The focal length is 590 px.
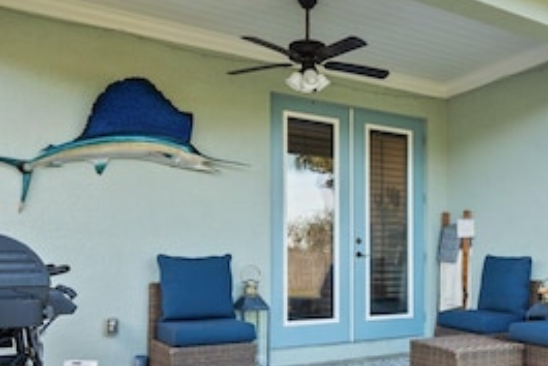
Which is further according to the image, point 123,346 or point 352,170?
point 352,170

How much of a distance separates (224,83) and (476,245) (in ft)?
10.1

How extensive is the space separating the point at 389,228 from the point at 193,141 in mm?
2264

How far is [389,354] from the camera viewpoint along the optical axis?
6149 millimetres

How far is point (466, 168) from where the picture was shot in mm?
6361

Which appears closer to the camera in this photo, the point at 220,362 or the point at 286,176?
the point at 220,362

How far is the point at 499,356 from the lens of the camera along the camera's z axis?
430cm

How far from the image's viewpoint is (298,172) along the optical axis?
606 centimetres

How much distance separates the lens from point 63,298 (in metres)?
3.32

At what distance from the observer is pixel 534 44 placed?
533 cm

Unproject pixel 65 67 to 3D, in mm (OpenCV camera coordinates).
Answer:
(-1620, -914, 5361)

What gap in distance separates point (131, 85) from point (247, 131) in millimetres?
1063

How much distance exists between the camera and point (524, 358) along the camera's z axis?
442 centimetres

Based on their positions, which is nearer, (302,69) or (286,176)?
(302,69)

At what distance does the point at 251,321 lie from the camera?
560 cm

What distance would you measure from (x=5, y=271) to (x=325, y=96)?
12.1 ft

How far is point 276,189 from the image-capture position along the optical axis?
5.91 meters

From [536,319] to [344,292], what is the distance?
203cm

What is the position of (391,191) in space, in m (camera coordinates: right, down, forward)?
(1.33, 0.09, 6.40)

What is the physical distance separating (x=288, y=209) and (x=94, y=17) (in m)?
2.33

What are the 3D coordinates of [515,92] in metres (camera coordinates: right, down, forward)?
(2.50, -0.95, 5.79)
